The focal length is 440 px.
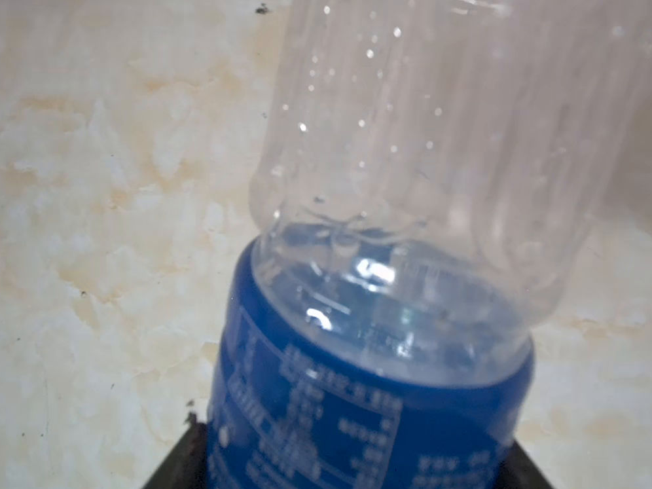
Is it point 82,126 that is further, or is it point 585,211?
point 82,126

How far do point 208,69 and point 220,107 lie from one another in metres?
0.024

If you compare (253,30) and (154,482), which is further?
(253,30)

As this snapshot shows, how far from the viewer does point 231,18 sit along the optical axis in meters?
0.256

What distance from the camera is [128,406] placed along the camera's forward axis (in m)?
0.291

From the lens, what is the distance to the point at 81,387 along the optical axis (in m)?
0.305

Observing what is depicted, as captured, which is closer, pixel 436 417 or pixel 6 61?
pixel 436 417

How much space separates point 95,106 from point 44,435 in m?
0.209

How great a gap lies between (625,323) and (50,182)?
13.80 inches

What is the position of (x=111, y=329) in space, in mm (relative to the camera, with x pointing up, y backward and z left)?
(-49, -295, 136)

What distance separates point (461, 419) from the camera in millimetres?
66

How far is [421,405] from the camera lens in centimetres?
6.4

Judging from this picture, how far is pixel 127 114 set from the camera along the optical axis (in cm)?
28.7

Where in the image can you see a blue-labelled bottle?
(419, 142)

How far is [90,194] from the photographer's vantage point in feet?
0.981

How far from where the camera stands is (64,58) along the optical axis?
1.002 feet

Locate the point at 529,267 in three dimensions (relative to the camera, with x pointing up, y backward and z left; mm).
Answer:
(-9, -201, -94)
